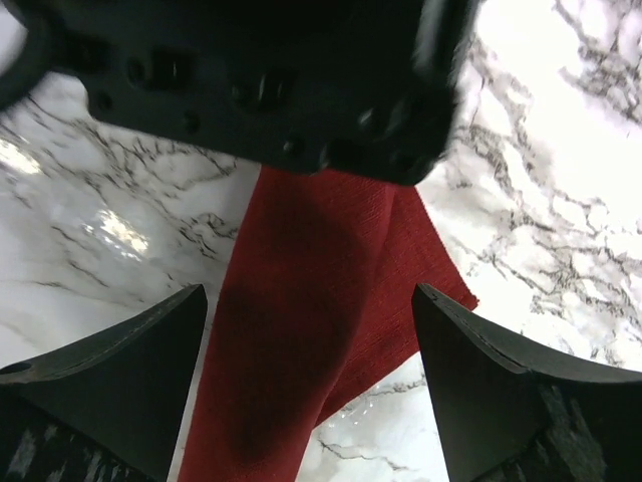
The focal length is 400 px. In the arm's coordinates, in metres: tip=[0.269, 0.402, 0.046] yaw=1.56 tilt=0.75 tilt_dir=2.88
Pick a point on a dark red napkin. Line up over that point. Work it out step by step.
Dark red napkin: pixel (335, 248)
Spot straight below the gripper: (306, 294)
Error right in the picture ≈ 0.011 m
Error up in the picture ≈ 0.017 m
Picture right, in the arm's axes = (cos(yaw), sin(yaw)) = (cos(1.56), sin(1.56)) = (0.011, 1.000)
Picture up, in the arm's axes = (-sin(yaw), cos(yaw)) = (-1.000, 0.011)
Move = error right × picture right + error up × picture up = 0.011 × (0.011, 1.000) + 0.017 × (-1.000, 0.011) = (-0.017, 0.011) m
Goal = tip + move = (0.269, 0.402) + (-0.017, 0.011) = (0.252, 0.413) m
Length of the move = √((-0.017)² + 0.011²) = 0.02025 m
Lined up before moving (within 0.02 m)? 0.02025 ≥ 0.02, so no
